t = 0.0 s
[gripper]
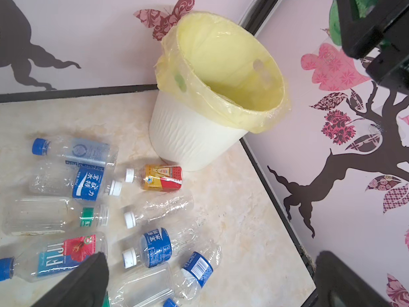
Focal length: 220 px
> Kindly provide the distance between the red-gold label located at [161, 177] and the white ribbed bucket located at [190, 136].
4.8 inches.
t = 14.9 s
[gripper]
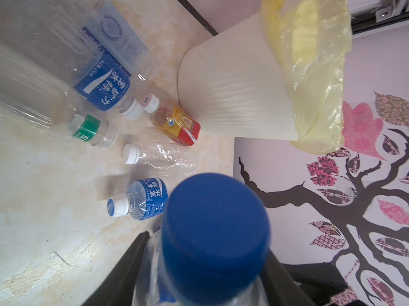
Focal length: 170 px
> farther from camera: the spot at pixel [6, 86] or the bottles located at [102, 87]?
The bottles located at [102, 87].
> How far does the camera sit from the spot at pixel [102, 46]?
8.6 inches.
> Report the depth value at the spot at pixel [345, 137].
20.6 inches.
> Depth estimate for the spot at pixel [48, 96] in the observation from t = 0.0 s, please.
22.4 inches.
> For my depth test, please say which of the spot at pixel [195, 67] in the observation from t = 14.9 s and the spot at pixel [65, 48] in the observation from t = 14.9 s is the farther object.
The spot at pixel [195, 67] in the observation from t = 14.9 s.
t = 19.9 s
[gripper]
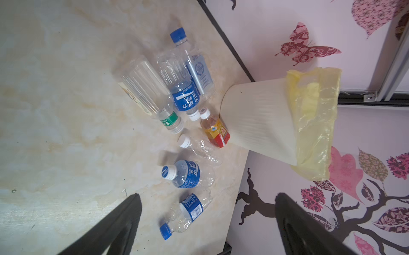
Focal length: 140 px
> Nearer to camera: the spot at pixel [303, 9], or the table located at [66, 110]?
The table located at [66, 110].
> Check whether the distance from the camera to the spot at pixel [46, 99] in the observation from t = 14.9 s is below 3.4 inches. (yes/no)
No.
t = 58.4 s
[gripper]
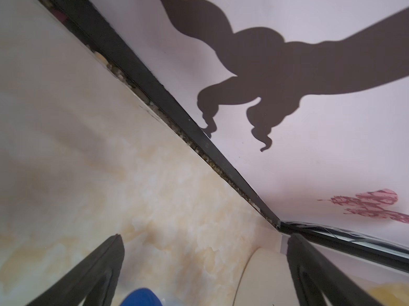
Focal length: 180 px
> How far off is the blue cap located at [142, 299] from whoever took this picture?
5.1 inches.
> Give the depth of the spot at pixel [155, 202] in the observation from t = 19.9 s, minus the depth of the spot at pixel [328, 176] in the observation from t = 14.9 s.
-7.5 inches.
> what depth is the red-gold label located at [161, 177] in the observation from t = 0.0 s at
21.0 inches.
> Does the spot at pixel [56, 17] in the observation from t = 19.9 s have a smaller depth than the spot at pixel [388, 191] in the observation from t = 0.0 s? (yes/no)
Yes.
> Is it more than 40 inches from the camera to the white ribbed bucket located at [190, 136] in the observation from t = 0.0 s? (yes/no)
No.
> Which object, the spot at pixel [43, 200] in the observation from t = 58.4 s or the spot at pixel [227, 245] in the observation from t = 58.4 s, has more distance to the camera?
The spot at pixel [227, 245] in the observation from t = 58.4 s.
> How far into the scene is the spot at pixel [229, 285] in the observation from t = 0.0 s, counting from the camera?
21.8 inches.
